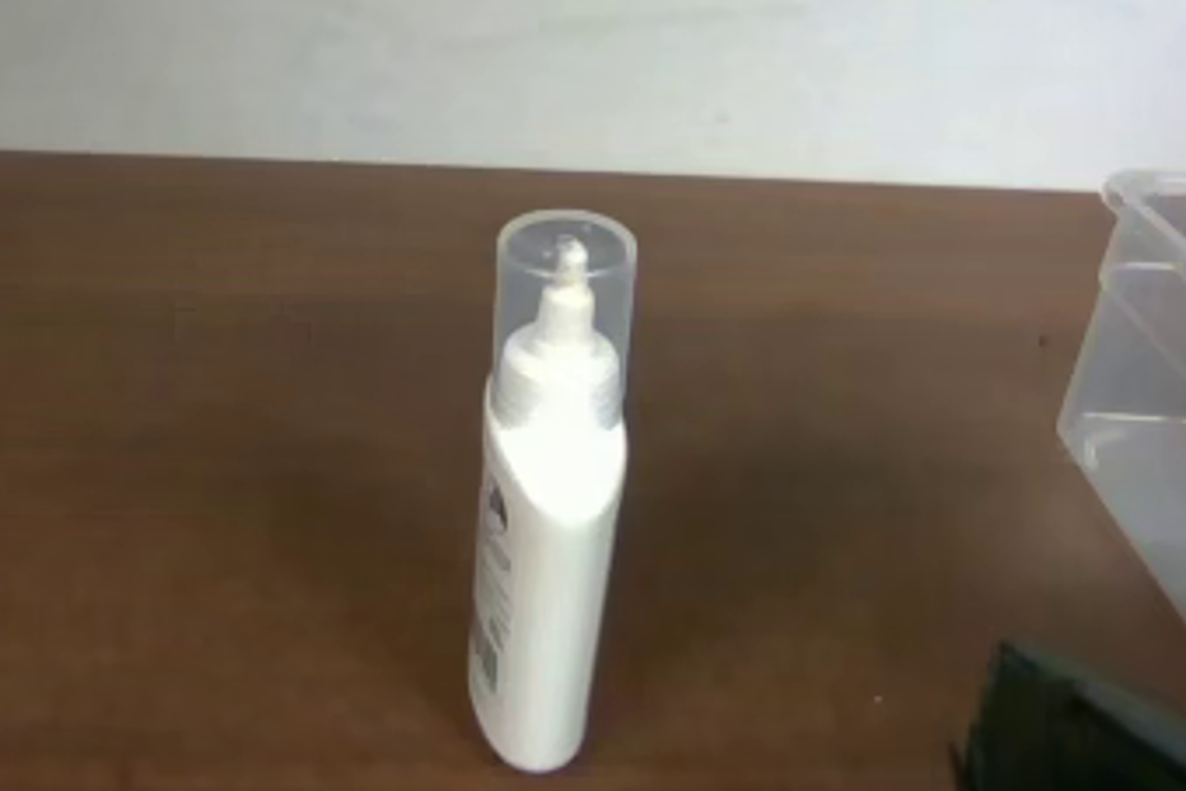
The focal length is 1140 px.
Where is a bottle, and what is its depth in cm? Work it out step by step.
Pixel: (554, 439)
Edges: (483, 489), (615, 496)
Apparent size = sqrt((615 - 483)^2 + (496 - 489)^2) = 132 px
True size ≈ 2.9 cm
Distance from the camera = focal length * true size / apparent size = 1140 * 2.9 / 132 = 25.0 cm
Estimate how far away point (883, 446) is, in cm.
41.4
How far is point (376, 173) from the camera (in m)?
0.61
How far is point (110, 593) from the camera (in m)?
0.34
